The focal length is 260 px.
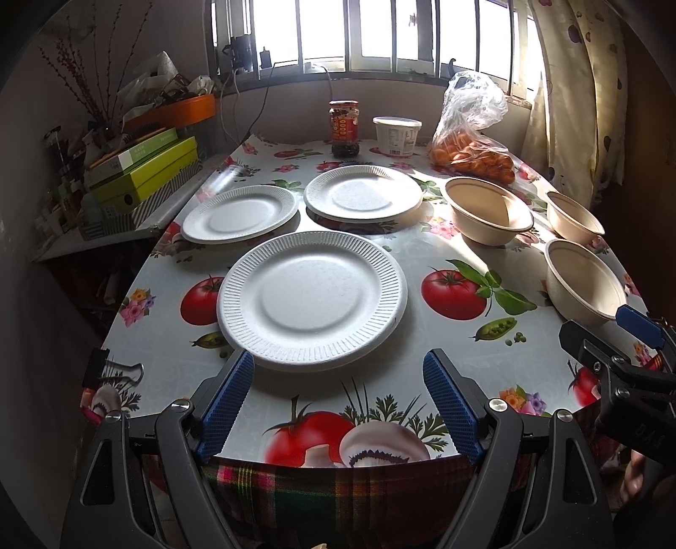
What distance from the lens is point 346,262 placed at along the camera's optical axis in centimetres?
27.1

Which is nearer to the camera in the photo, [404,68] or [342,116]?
[342,116]

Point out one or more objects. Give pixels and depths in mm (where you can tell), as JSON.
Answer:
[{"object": "sauce jar", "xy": [344, 129], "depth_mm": 504}, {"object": "curtain", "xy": [583, 97]}, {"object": "table", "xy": [423, 338], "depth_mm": 200}, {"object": "white tub", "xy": [397, 135], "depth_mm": 515}]

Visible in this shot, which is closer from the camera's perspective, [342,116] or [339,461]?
[339,461]

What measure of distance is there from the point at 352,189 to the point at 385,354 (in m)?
0.284

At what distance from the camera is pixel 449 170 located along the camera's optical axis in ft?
1.621

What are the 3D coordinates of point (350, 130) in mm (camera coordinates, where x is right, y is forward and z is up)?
(32, 508, 341)

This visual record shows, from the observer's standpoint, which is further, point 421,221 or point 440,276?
point 421,221

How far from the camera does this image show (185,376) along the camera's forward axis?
7.09 inches

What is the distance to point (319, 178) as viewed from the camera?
40.4 cm

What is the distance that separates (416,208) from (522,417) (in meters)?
0.312

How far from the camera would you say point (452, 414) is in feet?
0.261

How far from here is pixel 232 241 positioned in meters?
0.285

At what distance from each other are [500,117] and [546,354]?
0.435 metres

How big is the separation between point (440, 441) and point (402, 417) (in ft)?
0.104

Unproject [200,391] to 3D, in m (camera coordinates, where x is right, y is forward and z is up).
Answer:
(-0.049, 0.078, -0.039)

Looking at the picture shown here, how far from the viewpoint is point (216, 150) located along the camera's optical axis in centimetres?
71.7

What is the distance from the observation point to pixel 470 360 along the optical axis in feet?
0.592
